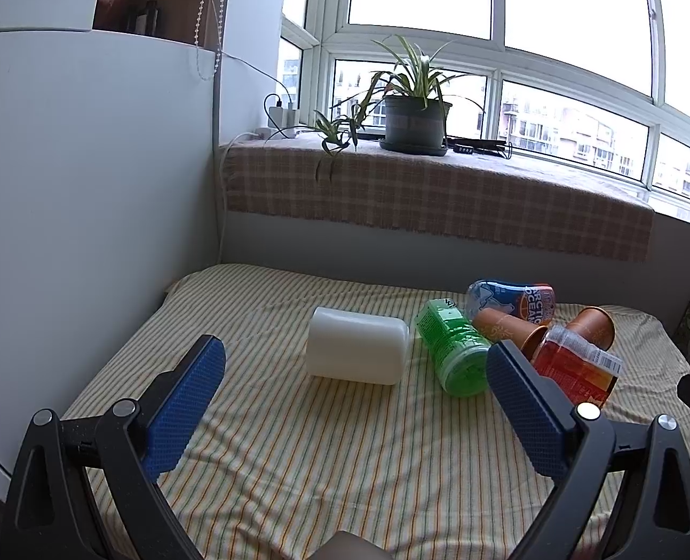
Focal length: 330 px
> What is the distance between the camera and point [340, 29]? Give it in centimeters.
Point [340, 29] lies at roughly 100.4 centimeters from the camera.
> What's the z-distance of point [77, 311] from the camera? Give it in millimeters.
The estimated depth of point [77, 311] from the camera is 321 millimeters.
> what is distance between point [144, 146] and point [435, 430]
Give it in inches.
As the crow flies, point [144, 146] to point [435, 430] is 20.7 inches.
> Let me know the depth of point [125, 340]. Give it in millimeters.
The depth of point [125, 340] is 421 millimeters.
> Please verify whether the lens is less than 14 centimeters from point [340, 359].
No
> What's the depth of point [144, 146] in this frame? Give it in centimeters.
The estimated depth of point [144, 146] from the camera is 39.7 centimeters.
